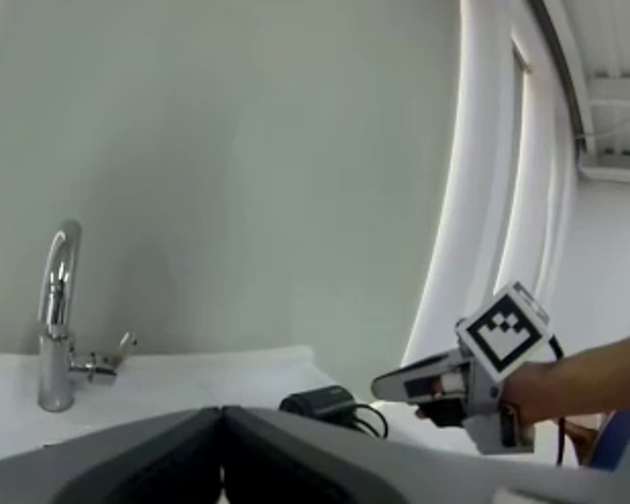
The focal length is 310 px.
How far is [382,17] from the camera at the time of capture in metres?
0.881

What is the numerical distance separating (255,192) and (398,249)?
1.999ft

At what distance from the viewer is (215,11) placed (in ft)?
1.717

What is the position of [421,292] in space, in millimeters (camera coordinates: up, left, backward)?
(-159, -429, -1281)

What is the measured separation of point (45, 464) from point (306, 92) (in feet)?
2.632

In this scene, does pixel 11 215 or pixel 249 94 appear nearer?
pixel 11 215

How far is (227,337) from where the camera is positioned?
0.676m

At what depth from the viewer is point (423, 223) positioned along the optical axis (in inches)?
46.80

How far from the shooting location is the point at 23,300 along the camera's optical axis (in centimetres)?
36.1

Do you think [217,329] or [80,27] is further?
[217,329]

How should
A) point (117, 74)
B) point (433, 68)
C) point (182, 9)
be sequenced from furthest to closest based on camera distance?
point (433, 68) → point (182, 9) → point (117, 74)

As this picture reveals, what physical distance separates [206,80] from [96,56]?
216mm

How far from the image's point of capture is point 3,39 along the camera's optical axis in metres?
0.270

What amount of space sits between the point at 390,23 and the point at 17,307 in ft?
4.137

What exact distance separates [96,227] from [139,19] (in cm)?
40.3

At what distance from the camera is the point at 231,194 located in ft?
2.034

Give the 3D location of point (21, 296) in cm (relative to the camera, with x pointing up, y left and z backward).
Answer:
(-7.6, 48.5, -35.8)

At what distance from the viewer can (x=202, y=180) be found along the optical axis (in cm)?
57.0

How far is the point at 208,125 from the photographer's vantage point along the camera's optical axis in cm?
56.0

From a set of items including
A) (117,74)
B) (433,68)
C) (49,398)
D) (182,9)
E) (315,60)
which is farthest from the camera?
(433,68)

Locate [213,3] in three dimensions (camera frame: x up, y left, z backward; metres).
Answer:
(0.521, 0.171, -0.518)

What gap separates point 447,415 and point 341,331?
64.9 cm

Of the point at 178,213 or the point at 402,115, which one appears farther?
the point at 402,115
